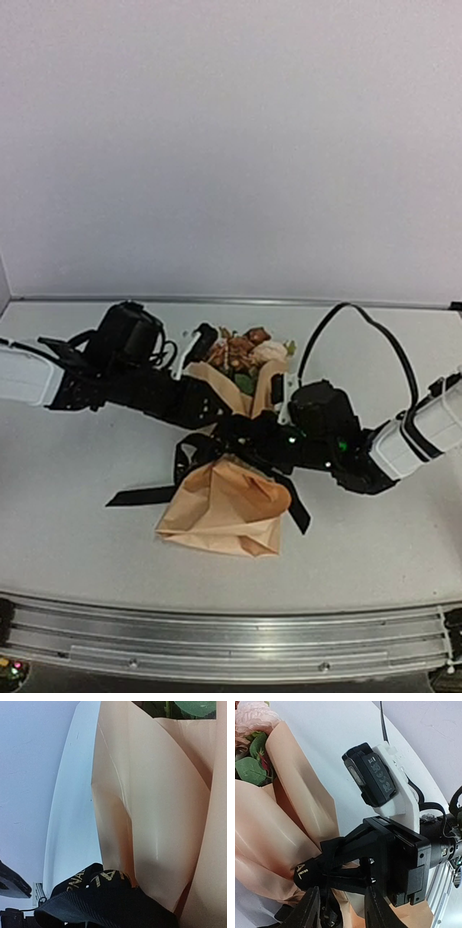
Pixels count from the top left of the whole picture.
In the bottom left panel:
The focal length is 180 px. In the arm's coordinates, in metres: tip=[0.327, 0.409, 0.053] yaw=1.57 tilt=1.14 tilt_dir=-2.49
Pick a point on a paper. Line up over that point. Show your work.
Paper: pixel (164, 809)
Where the gripper would land: (133, 893)
Error right in the picture ≈ 0.031 m
Error up in the picture ≈ 0.042 m
Picture right, in the arm's axes = (cos(yaw), sin(yaw)) = (cos(1.57), sin(1.57)) = (0.001, 1.000)
Picture up, in the arm's axes = (-sin(yaw), cos(yaw)) = (-1.000, 0.001)
Move = error right * picture right + error up * picture up = 0.031 * (0.001, 1.000) + 0.042 * (-1.000, 0.001) = (-0.042, 0.031) m
Target = tip + move = (0.327, 0.409) + (-0.042, 0.031) = (0.285, 0.440) m
Distance to move = sqrt((-0.042)^2 + 0.031^2) = 0.052 m
Already lined up (within 0.02 m)? 0.052 >= 0.02, so no
